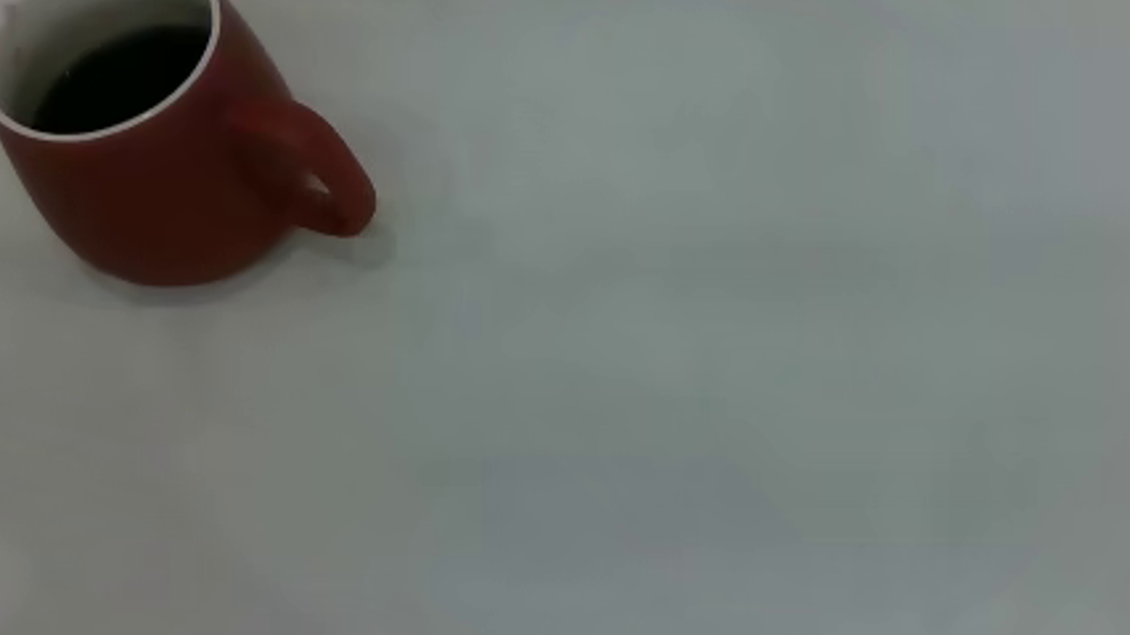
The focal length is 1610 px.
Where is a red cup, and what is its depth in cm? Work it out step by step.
Location: (170, 197)
Endpoints: (50, 225), (265, 53)
Size in the image = sqrt((265 - 50)^2 + (225 - 53)^2) = 275 px
Actual size ≈ 9.1 cm
Depth = focal length * actual size / size in the image = 1610 * 9.1 / 275 = 53.3 cm
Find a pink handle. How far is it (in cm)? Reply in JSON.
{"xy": [295, 144], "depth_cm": 51.6}
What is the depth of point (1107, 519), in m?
0.49
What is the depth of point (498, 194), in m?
0.57
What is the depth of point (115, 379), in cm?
55.3
